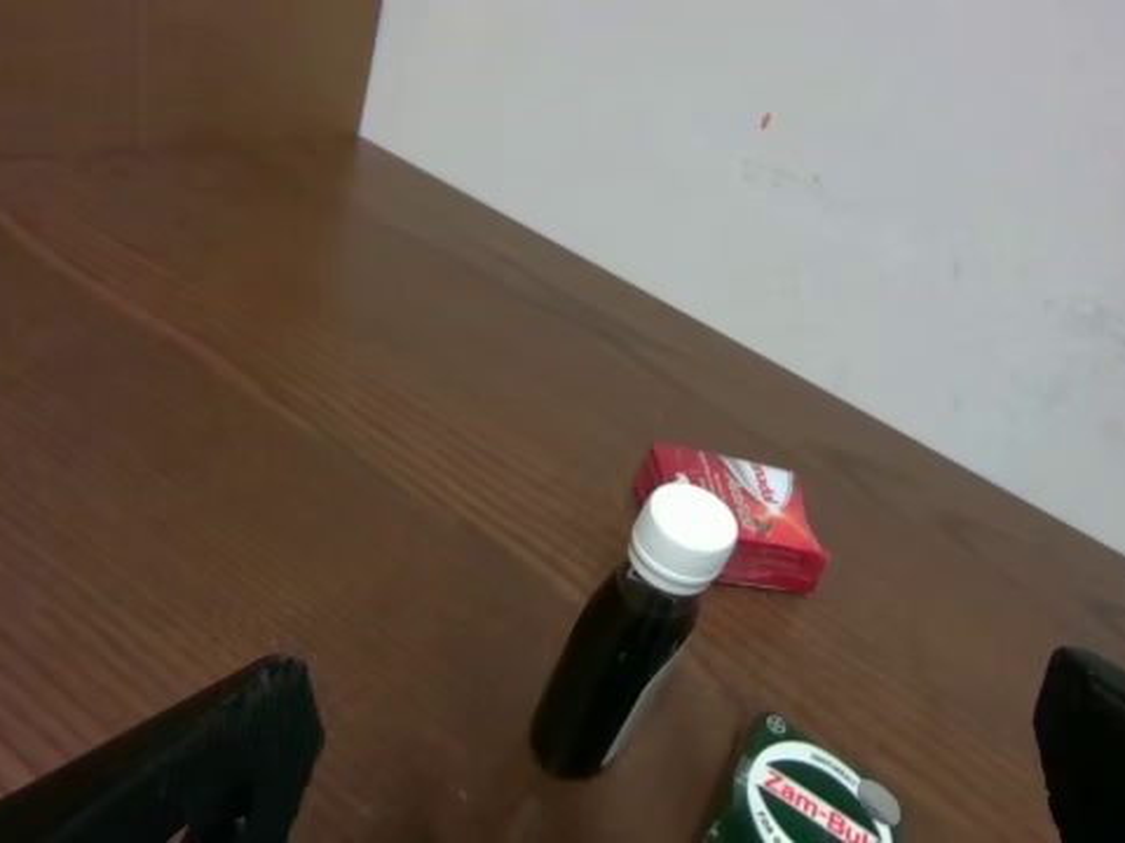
Operator: Teleop here, how wide is the dark bottle so I can set the jaws?
(A) 0.06 m
(B) 0.03 m
Robot: (B) 0.03 m
Operator: I'm trying to tell which is farther from the camera, the green Zam-Buk box @ (802, 799) or the red box @ (776, 560).
(A) the green Zam-Buk box
(B) the red box
Robot: (B) the red box
Operator: The white cap @ (683, 542) — how wide is it in reality? No need to be exact.
Robot: 0.03 m.
Operator: The white cap @ (683, 542) from the dark bottle @ (636, 624), distance?
(A) 0.05 m
(B) 0.03 m
Robot: (B) 0.03 m
